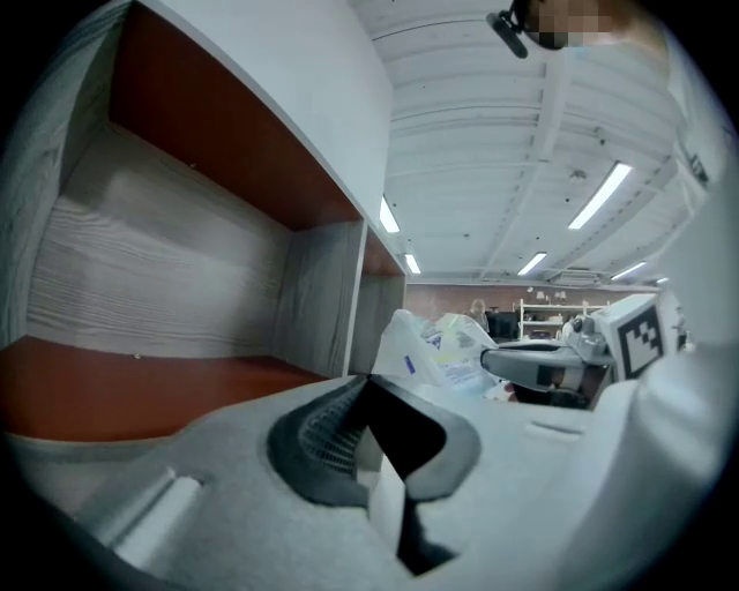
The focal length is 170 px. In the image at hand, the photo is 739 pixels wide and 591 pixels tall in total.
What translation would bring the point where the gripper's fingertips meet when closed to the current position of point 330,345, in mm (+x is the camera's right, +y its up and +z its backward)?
(-54, -7, -86)

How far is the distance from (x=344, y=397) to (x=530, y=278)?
6366mm

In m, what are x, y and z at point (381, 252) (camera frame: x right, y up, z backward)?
(0.021, 0.078, -0.318)

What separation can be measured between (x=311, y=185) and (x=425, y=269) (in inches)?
199.20

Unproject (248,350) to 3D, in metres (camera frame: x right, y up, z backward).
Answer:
(-0.167, -0.078, -0.206)

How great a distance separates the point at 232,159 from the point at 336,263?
0.536 feet

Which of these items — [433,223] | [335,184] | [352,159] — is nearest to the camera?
[335,184]

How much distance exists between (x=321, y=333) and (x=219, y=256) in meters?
0.154

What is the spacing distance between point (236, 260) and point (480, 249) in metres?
4.200

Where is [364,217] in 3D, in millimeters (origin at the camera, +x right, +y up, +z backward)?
(-8, 100, -216)

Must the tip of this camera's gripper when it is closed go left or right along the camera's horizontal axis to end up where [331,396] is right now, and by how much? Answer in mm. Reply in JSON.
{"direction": "left", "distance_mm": 27}

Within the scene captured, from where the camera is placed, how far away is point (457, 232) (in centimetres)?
292.2

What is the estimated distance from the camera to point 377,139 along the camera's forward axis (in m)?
0.580

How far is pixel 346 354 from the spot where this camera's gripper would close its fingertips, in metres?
0.088

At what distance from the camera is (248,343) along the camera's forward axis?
20.6cm

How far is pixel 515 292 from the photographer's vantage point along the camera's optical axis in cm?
434.4

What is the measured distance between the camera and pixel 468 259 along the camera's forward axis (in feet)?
12.824

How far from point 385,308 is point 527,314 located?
5.750 m

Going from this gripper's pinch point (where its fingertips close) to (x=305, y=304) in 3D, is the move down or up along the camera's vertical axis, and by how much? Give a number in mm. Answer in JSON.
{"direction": "up", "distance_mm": 40}

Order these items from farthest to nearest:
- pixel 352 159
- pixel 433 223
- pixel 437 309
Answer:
pixel 437 309
pixel 433 223
pixel 352 159

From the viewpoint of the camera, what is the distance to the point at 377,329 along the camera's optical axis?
44.4 cm

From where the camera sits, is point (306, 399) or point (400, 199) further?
point (400, 199)

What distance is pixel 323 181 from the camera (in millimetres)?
155

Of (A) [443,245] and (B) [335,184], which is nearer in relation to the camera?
(B) [335,184]

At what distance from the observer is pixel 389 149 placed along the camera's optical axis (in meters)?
1.519

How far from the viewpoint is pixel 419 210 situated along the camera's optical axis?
249.9 cm
